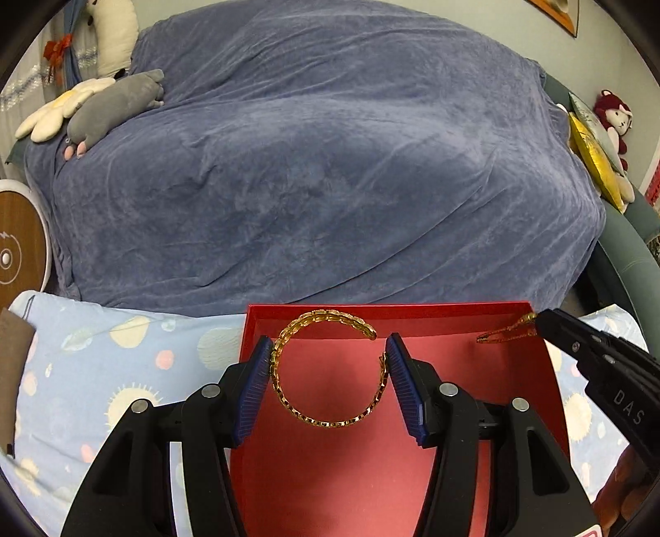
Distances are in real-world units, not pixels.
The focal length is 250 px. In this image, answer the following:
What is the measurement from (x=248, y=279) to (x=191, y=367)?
0.492 metres

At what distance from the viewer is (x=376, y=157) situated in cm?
50.4

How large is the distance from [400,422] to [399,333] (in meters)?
0.074

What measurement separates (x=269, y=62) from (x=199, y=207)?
57.0 centimetres

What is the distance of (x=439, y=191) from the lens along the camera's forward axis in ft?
1.764

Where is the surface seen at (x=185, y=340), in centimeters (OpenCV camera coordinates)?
(-12.7, 5.4, 19.2)

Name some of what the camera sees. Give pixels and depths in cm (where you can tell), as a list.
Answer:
- red tray (454, 326): 20.2 cm
- blue-covered sofa (330, 165): 51.1 cm
- gold bangle (328, 371)

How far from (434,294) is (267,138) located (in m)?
0.576

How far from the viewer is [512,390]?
17.7cm

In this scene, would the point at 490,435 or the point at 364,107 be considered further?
the point at 364,107

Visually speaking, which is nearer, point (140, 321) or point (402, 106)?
point (140, 321)

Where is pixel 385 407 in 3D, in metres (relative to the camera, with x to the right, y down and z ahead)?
(0.041, 0.098, 0.174)

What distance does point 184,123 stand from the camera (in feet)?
1.682

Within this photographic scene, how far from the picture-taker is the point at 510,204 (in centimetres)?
54.7

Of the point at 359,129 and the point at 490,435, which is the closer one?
the point at 490,435

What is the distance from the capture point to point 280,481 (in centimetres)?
13.4

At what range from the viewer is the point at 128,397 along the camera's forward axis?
0.149 meters

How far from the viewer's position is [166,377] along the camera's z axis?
0.169 metres
